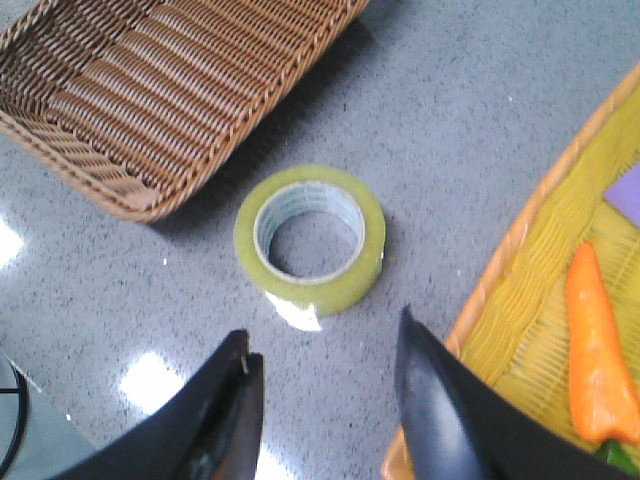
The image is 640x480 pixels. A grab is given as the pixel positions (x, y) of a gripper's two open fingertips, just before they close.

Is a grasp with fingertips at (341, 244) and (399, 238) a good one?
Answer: Yes

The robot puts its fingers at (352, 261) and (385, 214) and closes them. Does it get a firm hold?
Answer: No

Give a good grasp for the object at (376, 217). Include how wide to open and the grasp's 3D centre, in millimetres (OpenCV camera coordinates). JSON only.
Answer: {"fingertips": [[229, 262], [282, 251]], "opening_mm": 43, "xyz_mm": [-48, 22, 385]}

